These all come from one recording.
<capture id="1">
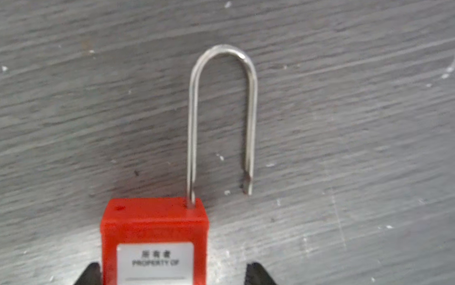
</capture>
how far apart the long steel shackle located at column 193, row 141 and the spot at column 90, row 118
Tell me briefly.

Roughly 0.043m.

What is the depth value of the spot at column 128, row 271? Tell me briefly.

That's 0.095m.

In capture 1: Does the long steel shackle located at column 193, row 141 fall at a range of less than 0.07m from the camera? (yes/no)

no

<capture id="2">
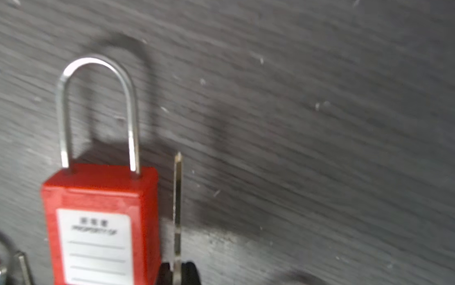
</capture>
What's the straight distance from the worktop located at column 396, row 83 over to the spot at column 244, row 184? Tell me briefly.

That's roughly 0.059m.

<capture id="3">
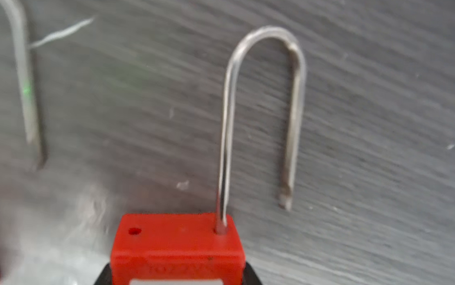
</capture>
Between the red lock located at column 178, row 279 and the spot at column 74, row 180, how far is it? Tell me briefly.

Around 0.046m, point to point.

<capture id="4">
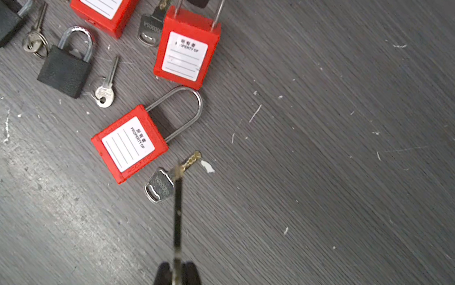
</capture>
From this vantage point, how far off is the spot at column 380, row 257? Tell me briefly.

I'd say 0.268m.

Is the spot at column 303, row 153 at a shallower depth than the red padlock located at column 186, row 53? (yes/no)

no

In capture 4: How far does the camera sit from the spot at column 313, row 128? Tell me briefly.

About 0.248m from the camera.

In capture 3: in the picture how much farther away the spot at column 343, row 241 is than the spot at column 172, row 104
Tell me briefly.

That's about 0.030m.

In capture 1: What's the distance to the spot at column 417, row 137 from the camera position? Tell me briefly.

The depth is 0.142m.

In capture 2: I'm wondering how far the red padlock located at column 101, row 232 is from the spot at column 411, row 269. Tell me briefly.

Somewhere around 0.114m.

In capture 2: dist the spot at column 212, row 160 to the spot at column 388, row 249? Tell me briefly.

~0.071m

